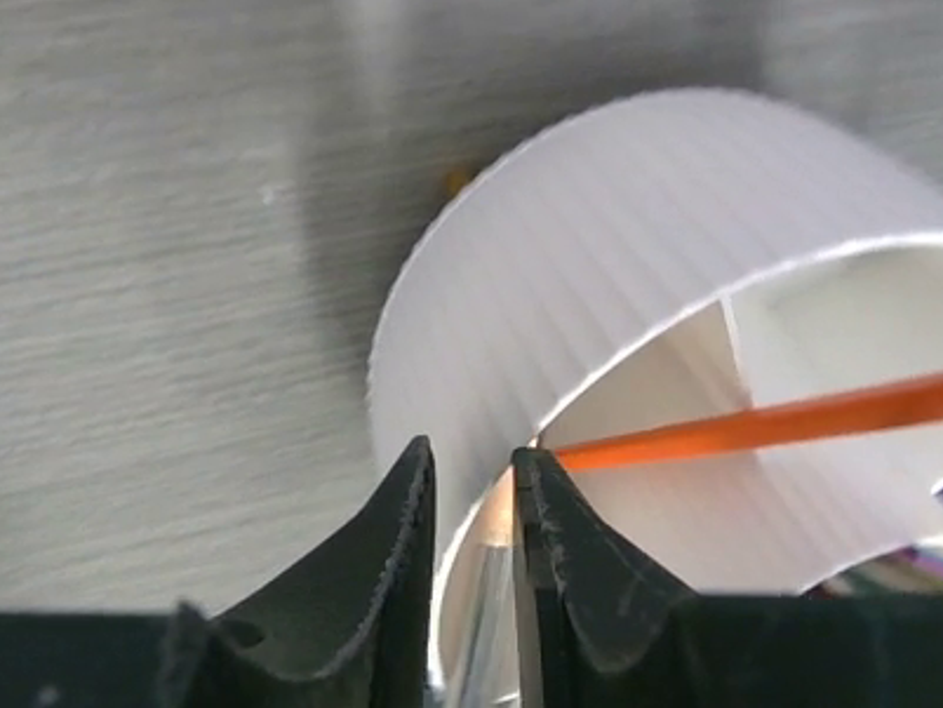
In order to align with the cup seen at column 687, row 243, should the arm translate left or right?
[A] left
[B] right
[B]

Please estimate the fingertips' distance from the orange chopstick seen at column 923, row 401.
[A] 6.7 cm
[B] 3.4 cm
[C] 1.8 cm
[A]

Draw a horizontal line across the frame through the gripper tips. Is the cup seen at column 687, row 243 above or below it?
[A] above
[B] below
[A]

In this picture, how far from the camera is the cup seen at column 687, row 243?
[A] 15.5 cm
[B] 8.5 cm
[A]

